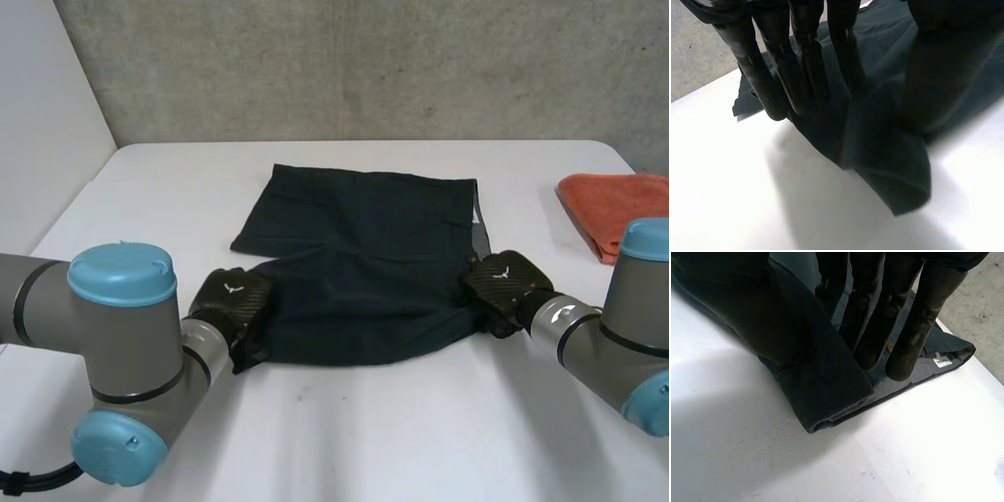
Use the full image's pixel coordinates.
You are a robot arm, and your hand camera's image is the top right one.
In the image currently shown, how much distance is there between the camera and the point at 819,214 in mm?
183

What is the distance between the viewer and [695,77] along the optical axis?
0.570m

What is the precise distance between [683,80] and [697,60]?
2.64 inches

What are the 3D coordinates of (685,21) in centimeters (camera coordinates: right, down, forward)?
(-38.9, -26.7, 51.7)

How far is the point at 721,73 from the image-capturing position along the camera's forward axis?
0.598 meters

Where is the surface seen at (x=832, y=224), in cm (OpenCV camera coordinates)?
(-0.5, 8.4, 17.5)

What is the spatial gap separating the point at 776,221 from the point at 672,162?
0.193m

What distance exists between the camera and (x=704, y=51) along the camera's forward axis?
558 millimetres

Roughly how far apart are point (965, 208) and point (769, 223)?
168 mm

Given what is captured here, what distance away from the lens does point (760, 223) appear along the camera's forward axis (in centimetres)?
18.7

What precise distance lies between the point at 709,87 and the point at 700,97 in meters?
0.058

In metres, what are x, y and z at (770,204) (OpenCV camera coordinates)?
(-0.066, 0.077, 0.199)

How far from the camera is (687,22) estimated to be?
51.9cm

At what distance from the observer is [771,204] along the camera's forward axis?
0.654 ft

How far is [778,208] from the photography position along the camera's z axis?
19.5cm

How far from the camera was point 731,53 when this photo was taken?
591mm
